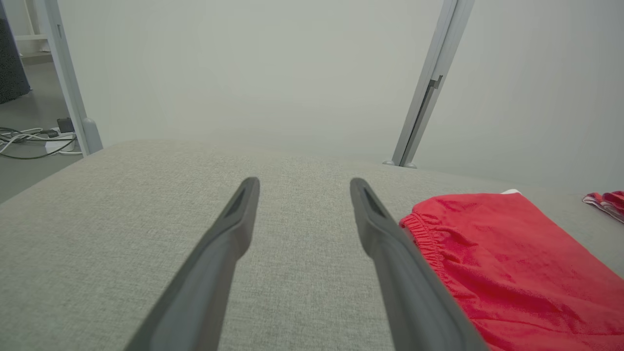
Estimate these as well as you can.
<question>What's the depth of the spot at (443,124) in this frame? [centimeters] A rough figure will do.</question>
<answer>68</answer>
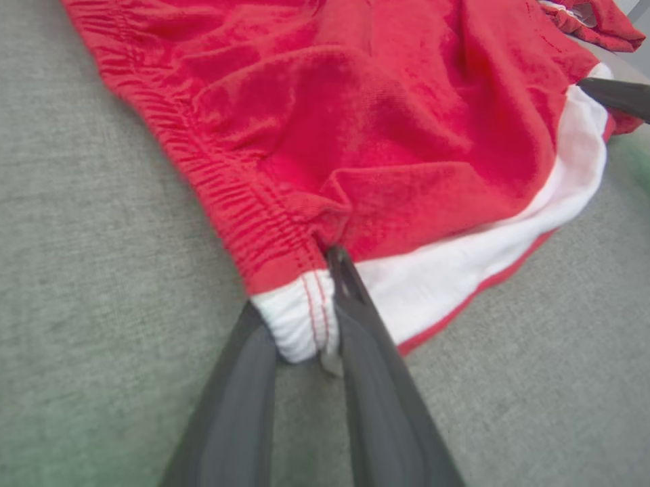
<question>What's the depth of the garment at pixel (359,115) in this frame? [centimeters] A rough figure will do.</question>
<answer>11</answer>
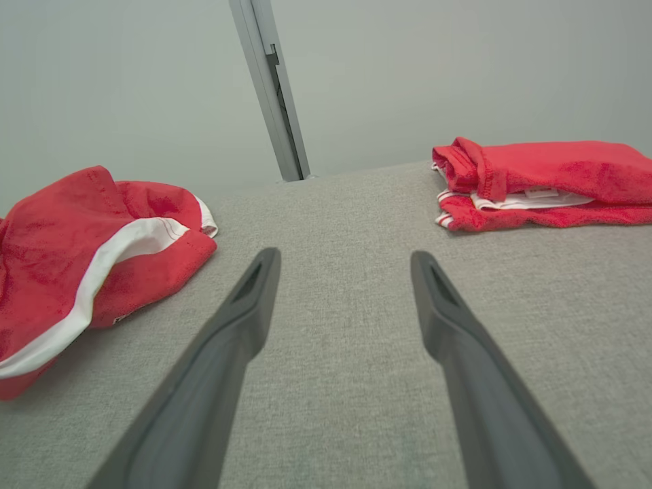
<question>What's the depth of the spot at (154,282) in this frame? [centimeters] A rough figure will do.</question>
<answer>26</answer>
